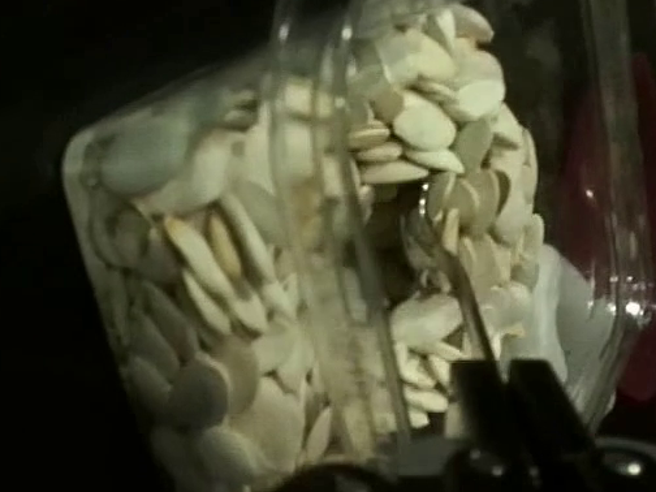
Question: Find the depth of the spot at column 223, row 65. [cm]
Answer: 23.4 cm.

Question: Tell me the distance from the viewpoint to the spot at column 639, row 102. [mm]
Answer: 576 mm.

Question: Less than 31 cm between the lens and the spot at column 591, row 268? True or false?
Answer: False.

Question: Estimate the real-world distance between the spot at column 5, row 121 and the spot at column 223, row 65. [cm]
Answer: 7.1 cm.

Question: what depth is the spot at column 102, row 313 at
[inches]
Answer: 7.4 in.

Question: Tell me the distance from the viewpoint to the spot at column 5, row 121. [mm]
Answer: 174 mm.

